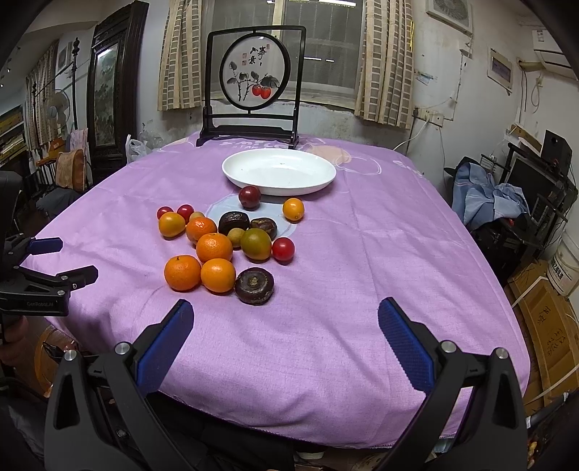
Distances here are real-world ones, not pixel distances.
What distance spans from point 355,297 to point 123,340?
0.826 feet

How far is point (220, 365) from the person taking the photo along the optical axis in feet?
0.522

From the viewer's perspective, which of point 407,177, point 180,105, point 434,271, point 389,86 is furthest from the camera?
point 180,105

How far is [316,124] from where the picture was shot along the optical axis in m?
1.243

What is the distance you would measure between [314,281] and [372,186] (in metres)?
0.337

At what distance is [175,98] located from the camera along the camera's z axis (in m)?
1.042

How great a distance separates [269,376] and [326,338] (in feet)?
0.201

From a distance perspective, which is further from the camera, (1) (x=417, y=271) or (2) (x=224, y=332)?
(1) (x=417, y=271)

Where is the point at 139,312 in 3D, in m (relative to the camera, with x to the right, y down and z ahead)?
(-0.150, 0.077, 0.181)

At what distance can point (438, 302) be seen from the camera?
22.5 cm

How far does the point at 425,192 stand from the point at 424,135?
0.938m

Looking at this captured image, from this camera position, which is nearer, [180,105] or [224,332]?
[224,332]

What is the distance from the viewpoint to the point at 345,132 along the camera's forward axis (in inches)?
48.76

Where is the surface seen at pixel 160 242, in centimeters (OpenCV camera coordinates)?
(-18.7, 0.9, 29.2)

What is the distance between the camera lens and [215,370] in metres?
0.155

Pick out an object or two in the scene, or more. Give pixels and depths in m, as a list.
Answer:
- dark red plum [250, 196]: 0.368 m
- white oval plate [278, 172]: 0.515 m
- framed round persimmon painting [253, 82]: 0.626 m

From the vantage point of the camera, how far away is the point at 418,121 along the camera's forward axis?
3.506 feet

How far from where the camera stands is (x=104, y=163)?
135.4 cm
